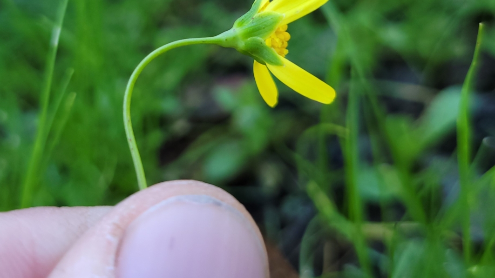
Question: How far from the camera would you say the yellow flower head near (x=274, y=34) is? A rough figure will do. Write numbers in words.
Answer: Fifty-nine millimetres.

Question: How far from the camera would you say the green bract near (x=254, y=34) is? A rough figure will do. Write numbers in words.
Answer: Fifty-seven millimetres.

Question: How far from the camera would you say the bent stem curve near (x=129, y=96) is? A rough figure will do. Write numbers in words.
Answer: Fifty-four millimetres.

